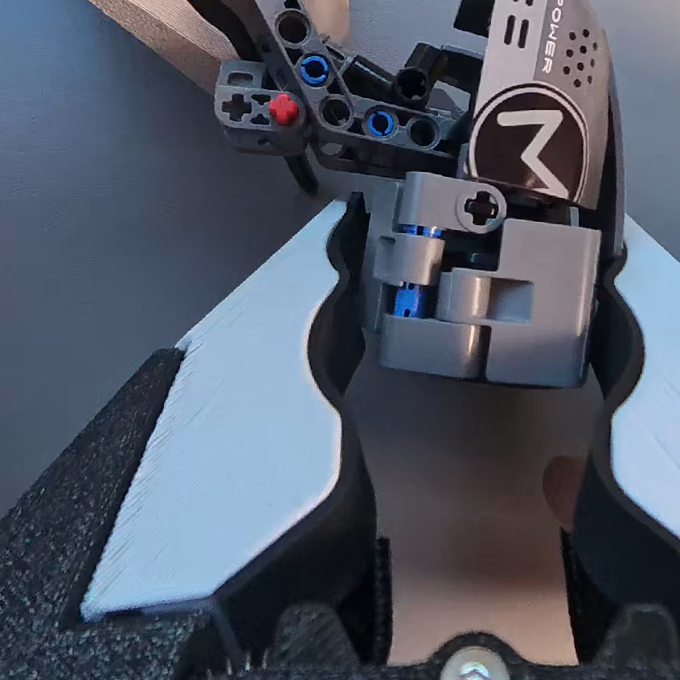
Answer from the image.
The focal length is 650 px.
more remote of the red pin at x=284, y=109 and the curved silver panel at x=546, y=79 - the red pin
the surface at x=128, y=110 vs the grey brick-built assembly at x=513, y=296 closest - the grey brick-built assembly at x=513, y=296
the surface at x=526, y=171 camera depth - 9.3cm
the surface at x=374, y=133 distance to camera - 11.4cm
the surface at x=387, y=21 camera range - 17.4cm
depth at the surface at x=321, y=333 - 10.0cm
